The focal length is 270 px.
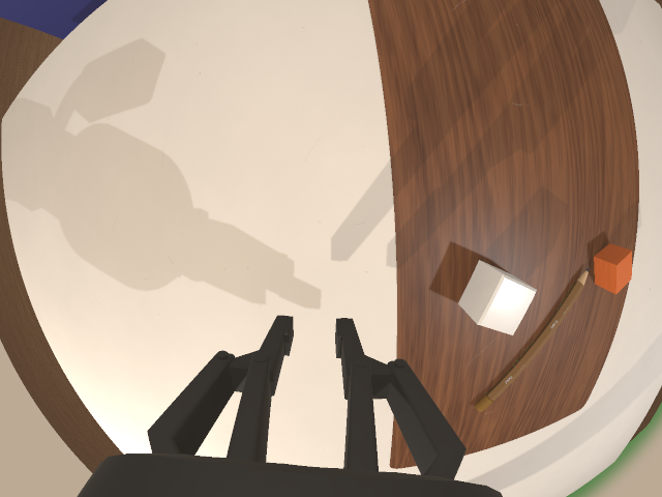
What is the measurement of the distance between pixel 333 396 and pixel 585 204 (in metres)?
0.237

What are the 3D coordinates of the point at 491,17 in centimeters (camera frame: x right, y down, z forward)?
(10.7, -15.4, 11.1)

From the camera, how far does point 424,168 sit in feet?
0.454

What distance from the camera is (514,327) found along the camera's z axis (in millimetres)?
127

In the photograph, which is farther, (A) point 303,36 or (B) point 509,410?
(B) point 509,410

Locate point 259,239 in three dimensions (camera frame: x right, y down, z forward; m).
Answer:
(-0.041, -0.005, 0.151)

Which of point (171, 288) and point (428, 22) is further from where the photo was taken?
point (171, 288)

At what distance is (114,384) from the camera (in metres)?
0.191

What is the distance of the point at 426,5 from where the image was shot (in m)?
0.113

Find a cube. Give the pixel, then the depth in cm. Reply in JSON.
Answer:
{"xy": [612, 267], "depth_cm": 12.4}

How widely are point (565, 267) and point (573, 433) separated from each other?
290 mm

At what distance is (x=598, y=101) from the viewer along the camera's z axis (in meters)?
0.116

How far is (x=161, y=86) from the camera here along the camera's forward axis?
13.0 cm

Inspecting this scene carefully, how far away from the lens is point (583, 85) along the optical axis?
0.115 metres

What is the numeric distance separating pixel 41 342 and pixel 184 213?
8.796 feet

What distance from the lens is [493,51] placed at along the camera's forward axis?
0.386 feet

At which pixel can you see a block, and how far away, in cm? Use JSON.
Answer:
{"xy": [497, 298], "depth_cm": 12.3}

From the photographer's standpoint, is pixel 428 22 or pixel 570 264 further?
pixel 570 264

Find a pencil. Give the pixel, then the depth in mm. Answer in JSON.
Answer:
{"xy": [535, 344], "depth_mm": 157}

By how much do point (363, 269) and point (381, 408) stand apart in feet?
0.371
